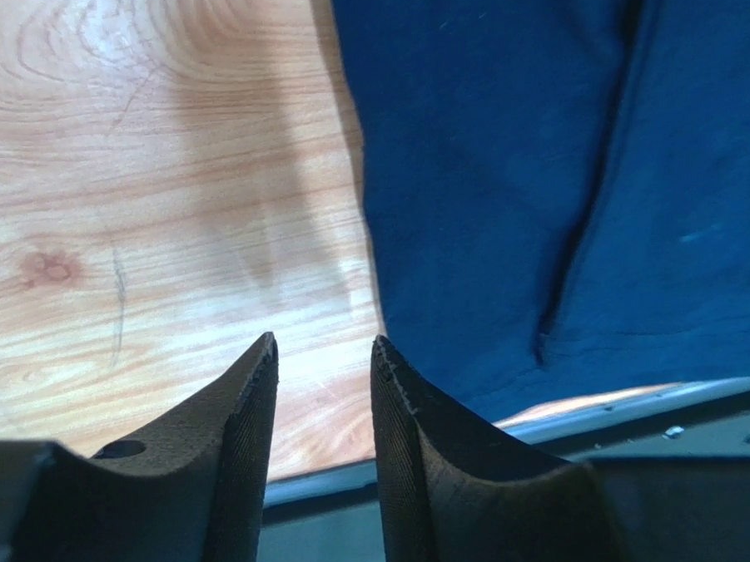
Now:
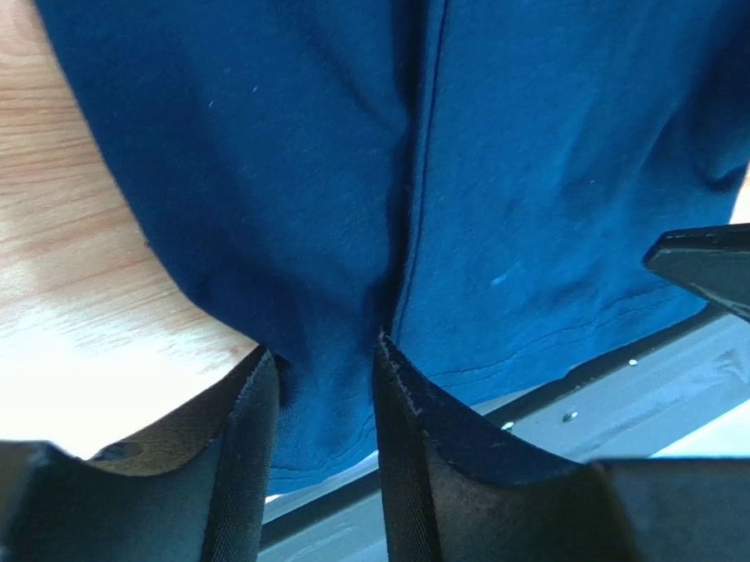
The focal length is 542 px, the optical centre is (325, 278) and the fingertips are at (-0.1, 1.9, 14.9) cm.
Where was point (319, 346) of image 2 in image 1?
[490, 290]
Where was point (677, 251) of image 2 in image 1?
out of view
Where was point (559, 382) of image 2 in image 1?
[747, 396]
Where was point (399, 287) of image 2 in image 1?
[584, 229]
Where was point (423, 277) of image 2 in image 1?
[609, 220]
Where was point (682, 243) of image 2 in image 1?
out of view
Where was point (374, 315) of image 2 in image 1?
[554, 259]
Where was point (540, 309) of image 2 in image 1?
[734, 284]
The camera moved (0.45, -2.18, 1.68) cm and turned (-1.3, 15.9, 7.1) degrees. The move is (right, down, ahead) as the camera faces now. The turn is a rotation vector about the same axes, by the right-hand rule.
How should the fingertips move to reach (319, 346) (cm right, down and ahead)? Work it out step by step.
Same point in image 1: (490, 290)
Lens distortion: small
Corrected for the turn = (490, 290) rotated by (1.3, -15.9, -7.1) degrees = (335, 267)
Disparity in y = 267 − 346 = -79 px
Pixels from centre = 267 − 278 = -11 px
Depth = (focal length × move down − pixels from centre × move ahead) / disparity = (542 × (-2.18) − (-11) × 1.68) / (-79) = (-1181.56 − (-18.48)) / (-79) = -1163.08 / (-79) = 14.7 cm
Right of the camera = (x − centre x) × depth / focal length = (319 − 325) × 14.7 / 542 = -0.2 cm
Down from the camera = (y − centre y) × depth / focal length = (346 − 278) × 14.7 / 542 = 1.8 cm
From the fingertips = (right, down, depth) − fingertips = (-0.2, 1.8, 14.7) − (-0.1, 1.9, 14.9) = (-0.1, -0.1, -0.2) cm
Would closing now pinch that exact spot? yes
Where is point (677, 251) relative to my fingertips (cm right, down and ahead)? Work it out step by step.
Same point in image 1: out of view, so can't triangulate
Estimated depth ≈ 13.3 cm
Right of the camera = (x − centre x) × depth / focal length = (677 − 325) × 13.3 / 542 = 8.6 cm
Down from the camera = (y − centre y) × depth / focal length = (251 − 278) × 13.3 / 542 = -0.7 cm
From the fingertips = (right, down, depth) − fingertips = (8.6, -0.7, 13.3) − (-0.1, 1.9, 14.9) = (8.7, -2.6, -1.6) cm
Would closing now pinch that exact spot? no
